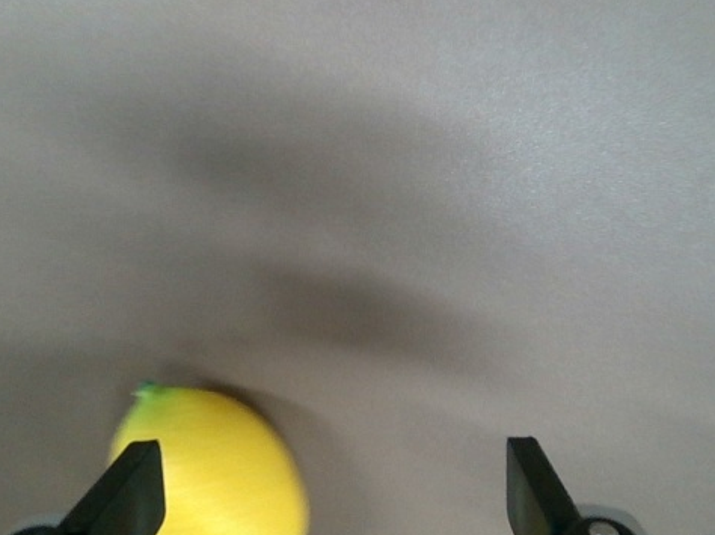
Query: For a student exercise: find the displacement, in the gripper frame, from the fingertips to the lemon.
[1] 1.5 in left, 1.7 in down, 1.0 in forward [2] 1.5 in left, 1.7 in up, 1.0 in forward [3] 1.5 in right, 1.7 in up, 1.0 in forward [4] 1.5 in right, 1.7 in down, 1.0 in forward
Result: [1] 1.5 in left, 1.7 in down, 1.0 in forward
